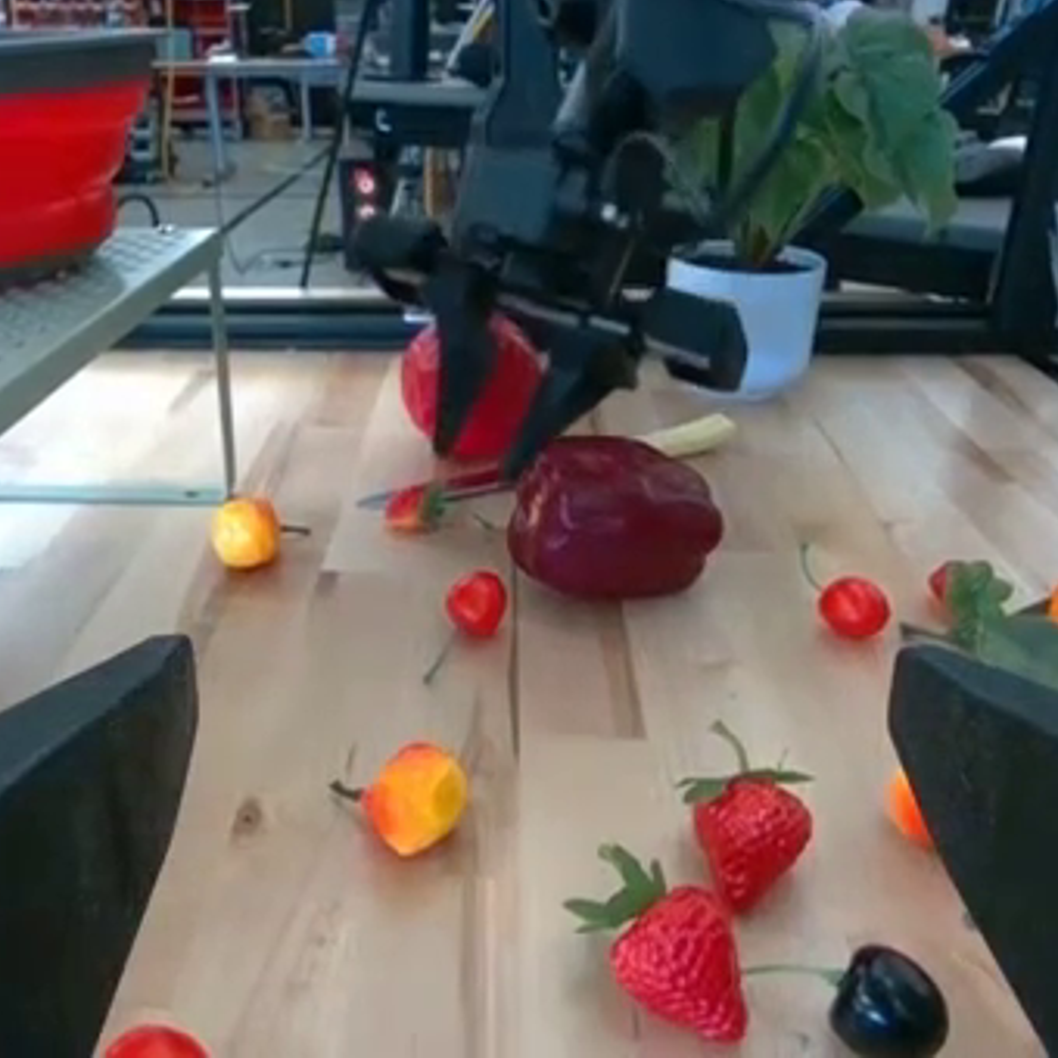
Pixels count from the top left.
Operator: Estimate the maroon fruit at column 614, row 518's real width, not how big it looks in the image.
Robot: Around 88 millimetres.
